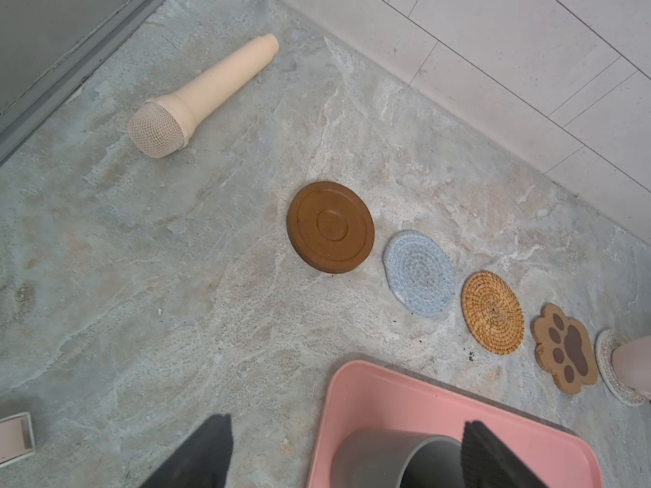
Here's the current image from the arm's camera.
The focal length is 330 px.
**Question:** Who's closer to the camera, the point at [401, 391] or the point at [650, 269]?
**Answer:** The point at [401, 391].

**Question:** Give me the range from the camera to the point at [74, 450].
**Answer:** 0.249 metres.

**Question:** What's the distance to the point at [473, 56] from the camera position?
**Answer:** 0.510 metres.

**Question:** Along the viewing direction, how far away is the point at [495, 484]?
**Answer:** 0.071 metres.

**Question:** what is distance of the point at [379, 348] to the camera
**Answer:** 0.355 metres.

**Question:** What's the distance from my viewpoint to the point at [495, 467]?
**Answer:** 0.072 metres.

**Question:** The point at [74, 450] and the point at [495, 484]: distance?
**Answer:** 0.294 metres.

